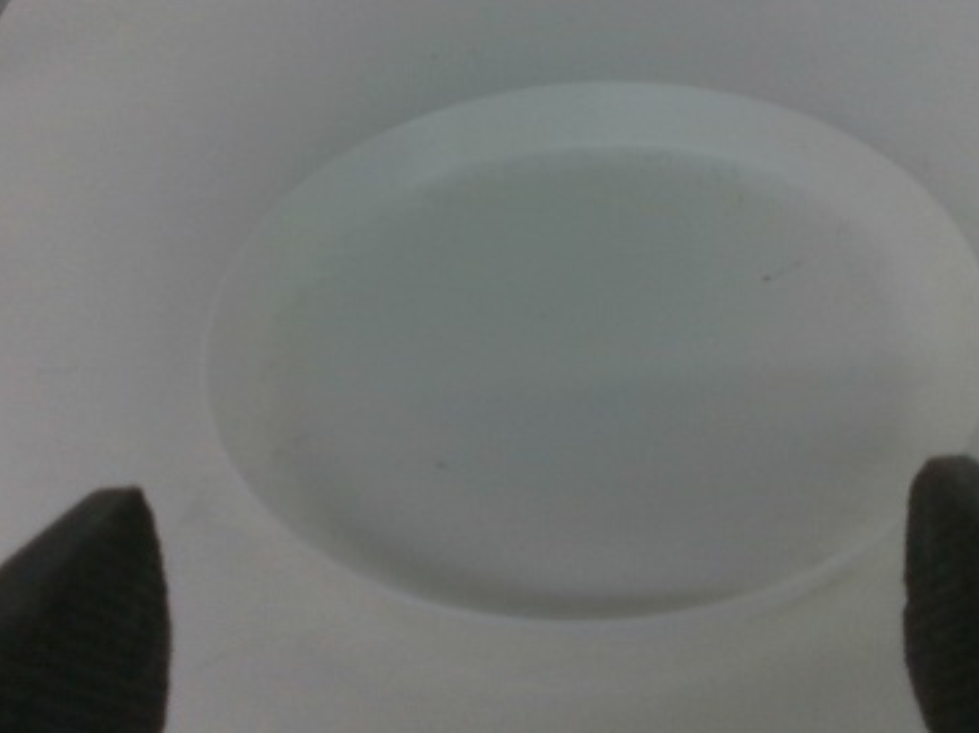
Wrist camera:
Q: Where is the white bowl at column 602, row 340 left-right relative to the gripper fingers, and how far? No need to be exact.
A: 2 centimetres right
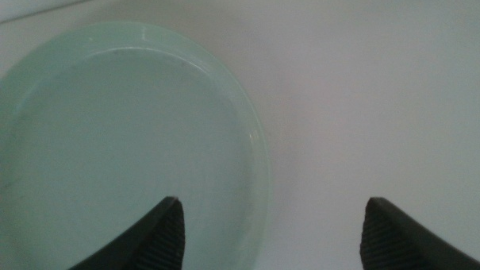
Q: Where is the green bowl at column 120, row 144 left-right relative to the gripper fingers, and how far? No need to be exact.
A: 9 centimetres left
